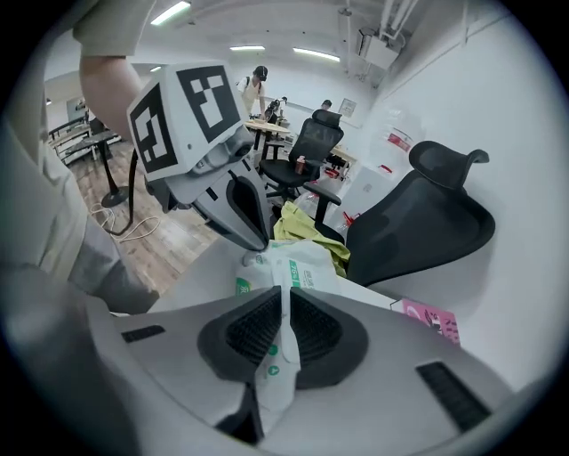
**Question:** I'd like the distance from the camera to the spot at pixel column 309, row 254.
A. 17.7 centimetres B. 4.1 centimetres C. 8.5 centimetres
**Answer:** A. 17.7 centimetres

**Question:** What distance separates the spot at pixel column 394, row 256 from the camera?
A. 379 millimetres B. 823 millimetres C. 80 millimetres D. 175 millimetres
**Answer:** A. 379 millimetres

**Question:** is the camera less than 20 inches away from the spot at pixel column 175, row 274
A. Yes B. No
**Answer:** B. No

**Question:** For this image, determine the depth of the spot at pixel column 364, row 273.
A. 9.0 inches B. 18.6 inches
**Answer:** B. 18.6 inches

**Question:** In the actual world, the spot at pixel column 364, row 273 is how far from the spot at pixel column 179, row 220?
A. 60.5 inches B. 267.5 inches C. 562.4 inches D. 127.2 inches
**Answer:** A. 60.5 inches

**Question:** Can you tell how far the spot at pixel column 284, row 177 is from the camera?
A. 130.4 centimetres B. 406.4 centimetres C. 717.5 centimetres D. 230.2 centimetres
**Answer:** A. 130.4 centimetres

